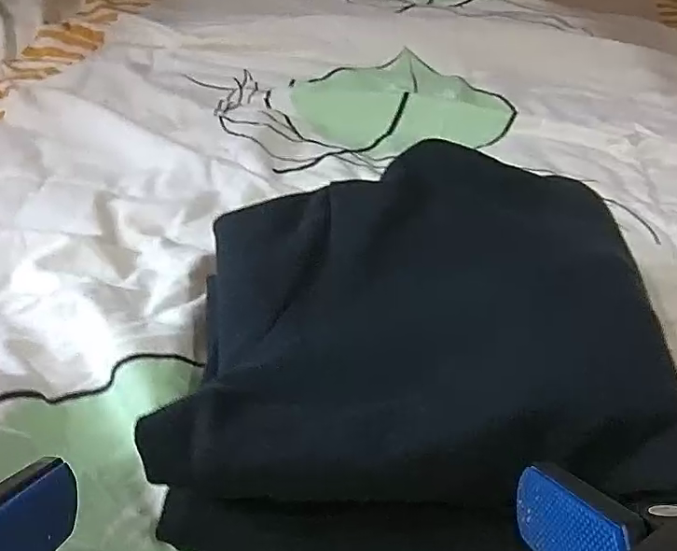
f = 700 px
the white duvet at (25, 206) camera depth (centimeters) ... 48
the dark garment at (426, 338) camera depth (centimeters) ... 27
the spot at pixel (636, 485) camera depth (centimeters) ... 21
